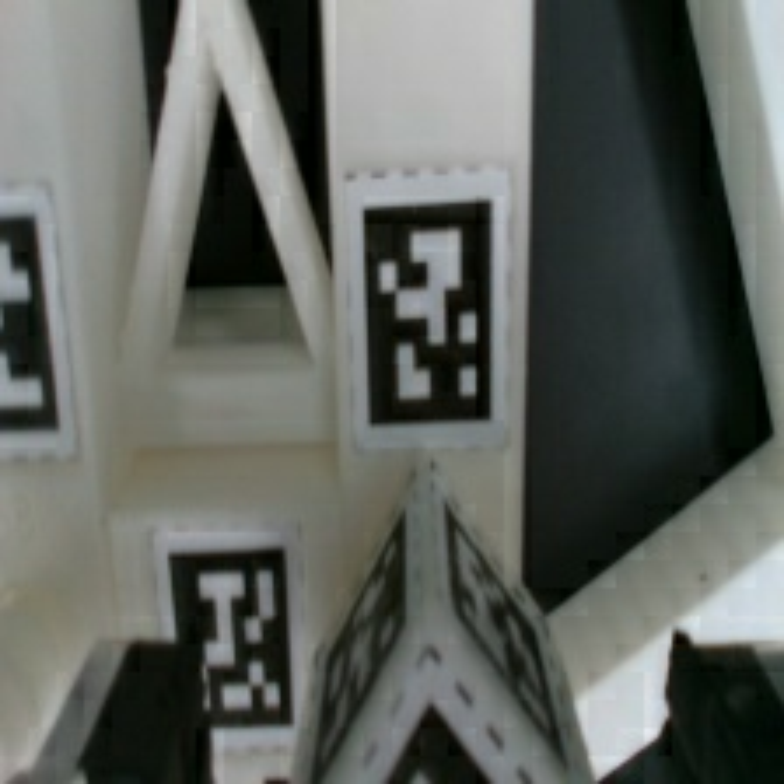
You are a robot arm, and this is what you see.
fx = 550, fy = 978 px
> Would a ruler show the square black-and-white tag at (428, 250) as wider than 5 centimetres? Return a boolean.
False
